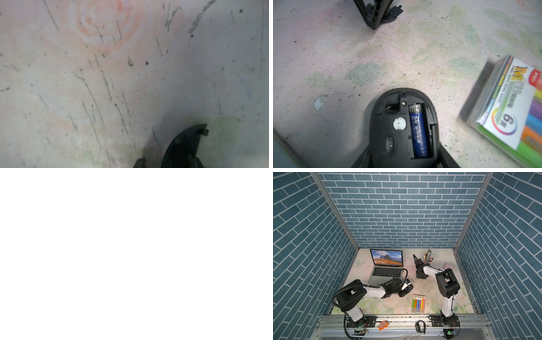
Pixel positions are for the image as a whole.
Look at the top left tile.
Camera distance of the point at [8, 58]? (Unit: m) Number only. 0.103
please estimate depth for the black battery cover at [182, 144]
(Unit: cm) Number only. 9.2
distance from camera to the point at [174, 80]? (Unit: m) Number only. 0.088
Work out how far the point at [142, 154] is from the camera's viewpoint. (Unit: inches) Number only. 4.0
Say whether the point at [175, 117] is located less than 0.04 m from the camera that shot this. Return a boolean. False
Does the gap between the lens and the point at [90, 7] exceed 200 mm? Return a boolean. False
